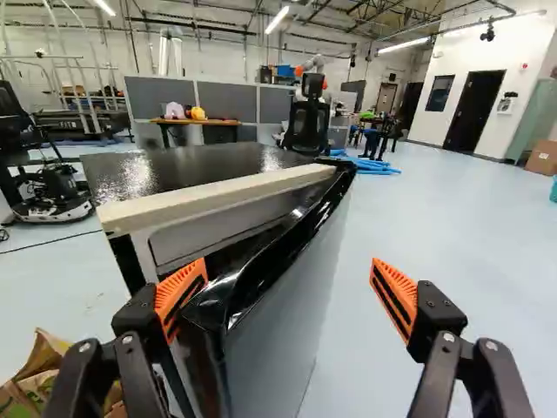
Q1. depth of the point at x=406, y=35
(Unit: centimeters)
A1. 710.1 cm

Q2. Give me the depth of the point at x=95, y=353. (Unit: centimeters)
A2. 9.8 cm

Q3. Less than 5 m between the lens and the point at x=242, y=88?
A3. yep

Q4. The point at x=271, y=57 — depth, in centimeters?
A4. 727.3 cm

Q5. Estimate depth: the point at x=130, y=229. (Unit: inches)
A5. 9.2 in

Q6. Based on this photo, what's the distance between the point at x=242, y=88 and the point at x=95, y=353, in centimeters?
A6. 338.5 cm

